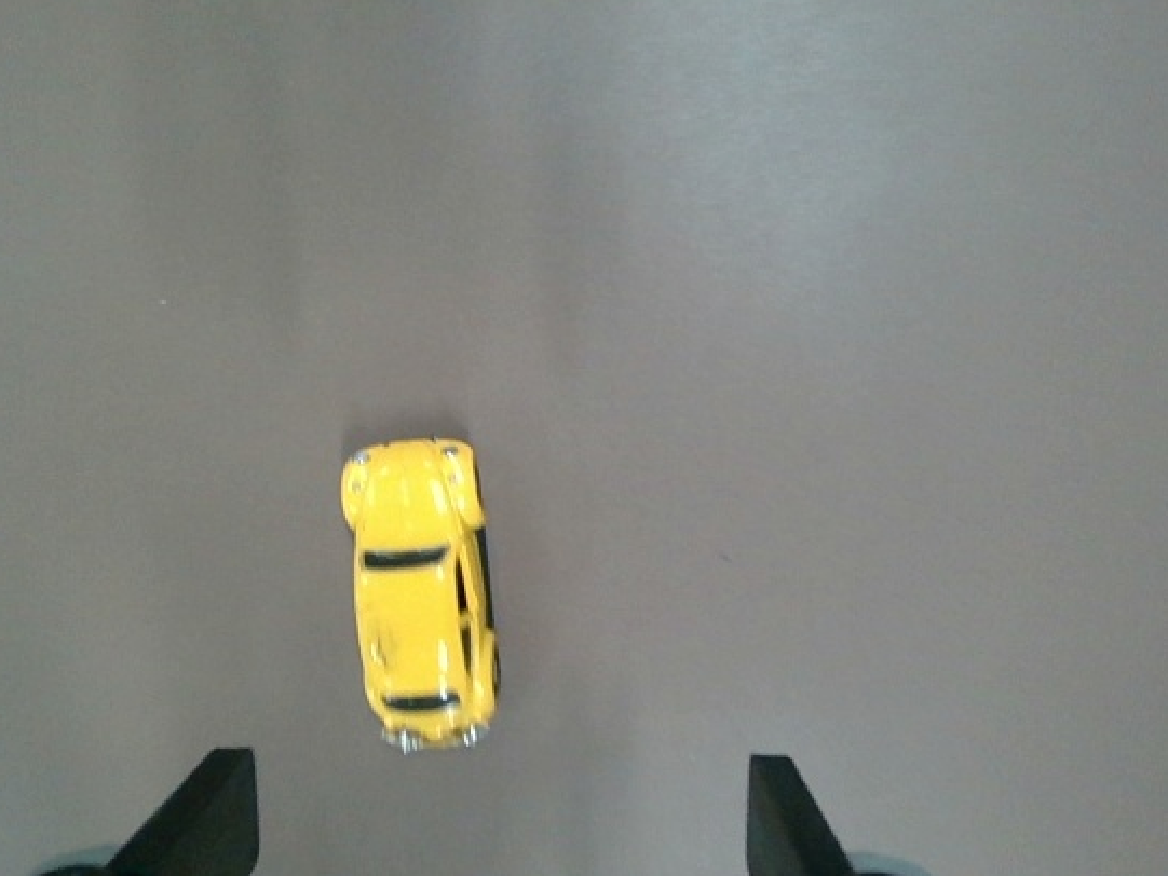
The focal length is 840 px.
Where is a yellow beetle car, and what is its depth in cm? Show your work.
Pixel: (413, 495)
Edges: (404, 440), (442, 744)
Apparent size = √((442 - 404)² + (744 - 440)²) = 306 px
Actual size ≈ 10.5 cm
Distance = focal length × actual size / apparent size = 840 × 10.5 / 306 = 28.8 cm
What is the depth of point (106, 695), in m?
0.310
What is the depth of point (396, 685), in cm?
27.1
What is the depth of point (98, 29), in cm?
28.6
